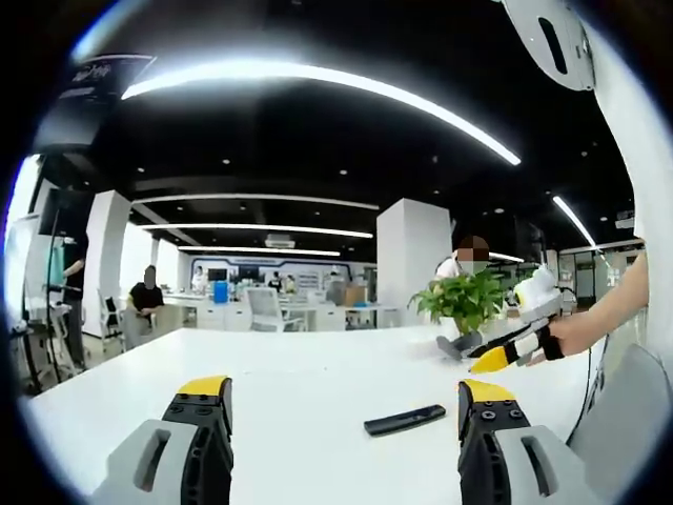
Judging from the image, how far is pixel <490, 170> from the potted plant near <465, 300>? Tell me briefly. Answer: Around 2.6 metres.
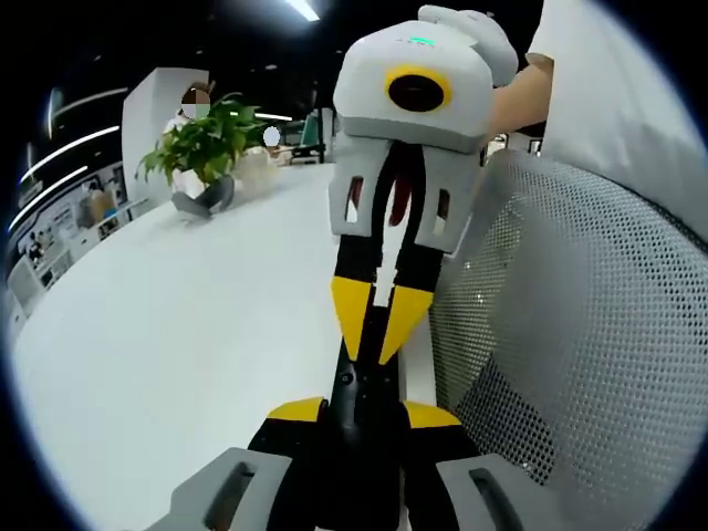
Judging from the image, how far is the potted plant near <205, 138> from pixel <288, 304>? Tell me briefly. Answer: Around 0.5 metres.
